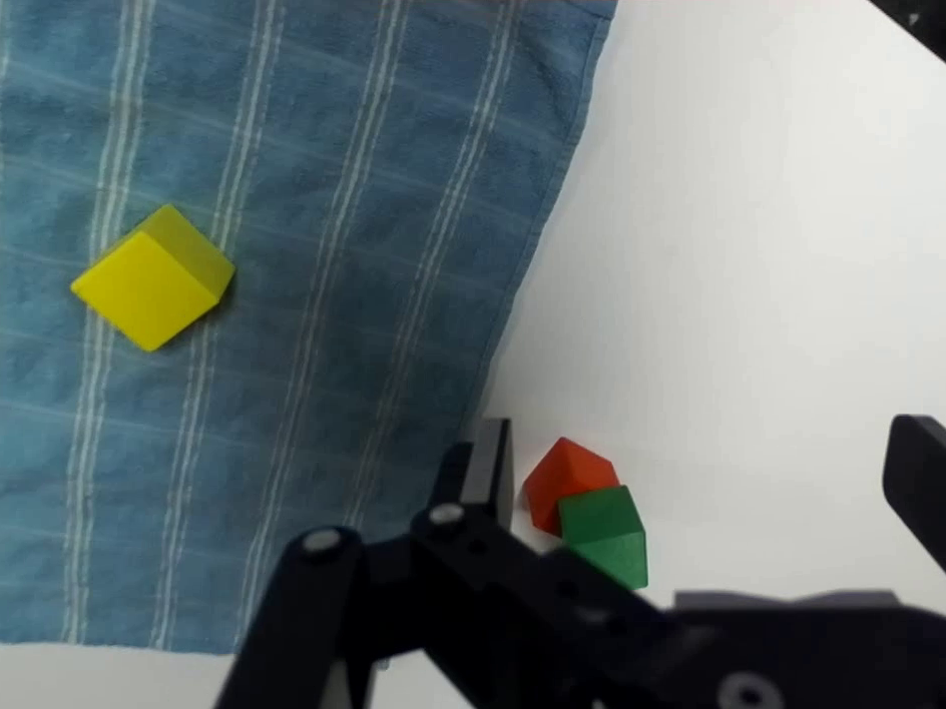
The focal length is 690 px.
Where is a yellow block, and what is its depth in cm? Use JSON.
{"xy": [151, 283], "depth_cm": 35.1}
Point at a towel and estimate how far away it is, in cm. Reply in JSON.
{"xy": [349, 246], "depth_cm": 40.5}
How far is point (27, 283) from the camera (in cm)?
38.3
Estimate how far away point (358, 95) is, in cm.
36.8
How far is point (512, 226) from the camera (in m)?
0.42
